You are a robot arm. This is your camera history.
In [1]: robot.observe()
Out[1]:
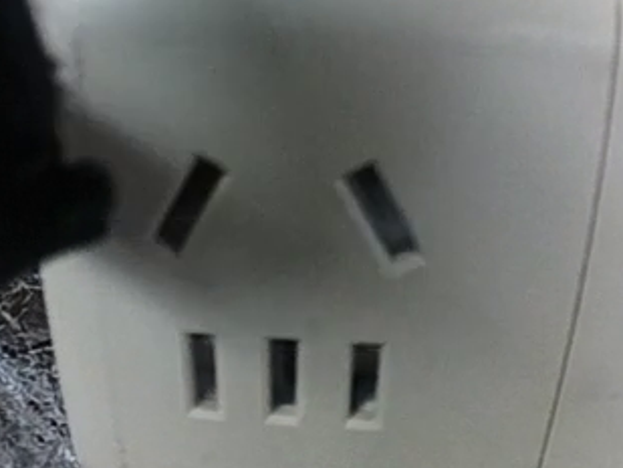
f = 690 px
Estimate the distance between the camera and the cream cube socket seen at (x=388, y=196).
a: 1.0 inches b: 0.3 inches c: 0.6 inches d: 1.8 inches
d
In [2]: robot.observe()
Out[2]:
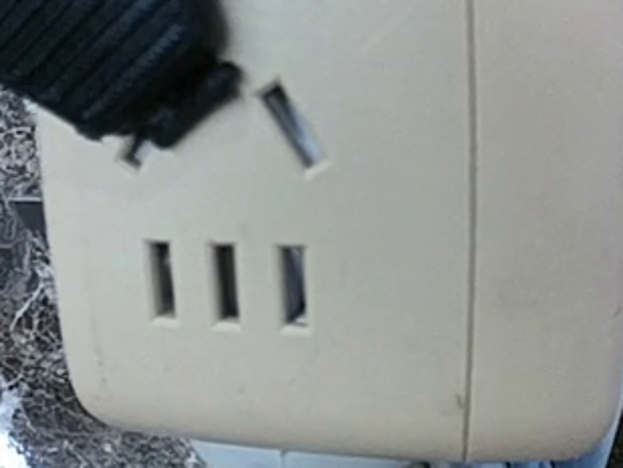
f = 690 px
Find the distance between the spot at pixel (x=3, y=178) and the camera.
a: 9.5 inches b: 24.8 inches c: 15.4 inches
a
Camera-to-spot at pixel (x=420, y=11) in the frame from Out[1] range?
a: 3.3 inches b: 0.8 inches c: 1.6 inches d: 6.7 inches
c
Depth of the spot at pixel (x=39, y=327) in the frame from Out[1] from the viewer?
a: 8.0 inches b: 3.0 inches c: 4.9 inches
a
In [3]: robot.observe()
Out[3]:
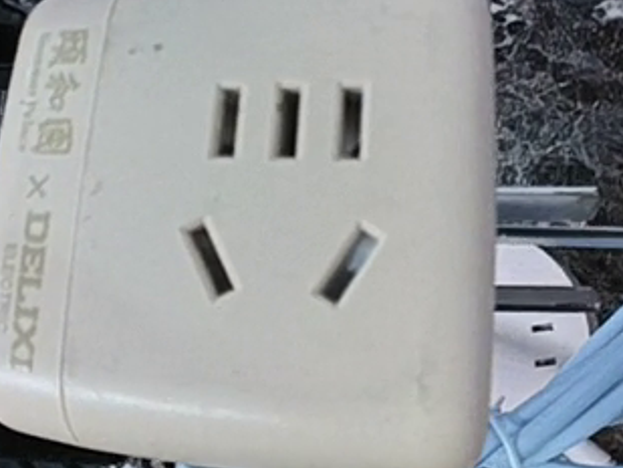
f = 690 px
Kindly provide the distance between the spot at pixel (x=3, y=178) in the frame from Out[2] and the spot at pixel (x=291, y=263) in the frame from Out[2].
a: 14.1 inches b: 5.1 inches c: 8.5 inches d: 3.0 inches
c
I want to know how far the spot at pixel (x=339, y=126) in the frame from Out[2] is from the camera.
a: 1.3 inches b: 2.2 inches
b
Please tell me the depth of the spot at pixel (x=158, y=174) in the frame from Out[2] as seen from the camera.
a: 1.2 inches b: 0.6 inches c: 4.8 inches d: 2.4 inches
d
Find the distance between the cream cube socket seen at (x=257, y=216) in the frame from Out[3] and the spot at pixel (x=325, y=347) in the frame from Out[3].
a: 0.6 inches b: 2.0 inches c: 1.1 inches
a
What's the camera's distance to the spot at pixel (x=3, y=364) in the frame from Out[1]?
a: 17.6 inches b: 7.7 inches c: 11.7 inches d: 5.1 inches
b
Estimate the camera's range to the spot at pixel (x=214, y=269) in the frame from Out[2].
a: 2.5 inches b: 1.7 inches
a
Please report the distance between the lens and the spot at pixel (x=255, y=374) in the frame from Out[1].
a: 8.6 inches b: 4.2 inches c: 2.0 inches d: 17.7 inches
c
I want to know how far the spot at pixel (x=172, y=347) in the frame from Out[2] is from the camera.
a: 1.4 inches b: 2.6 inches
b
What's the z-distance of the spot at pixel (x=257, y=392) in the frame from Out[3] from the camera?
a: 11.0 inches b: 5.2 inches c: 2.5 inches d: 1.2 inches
c
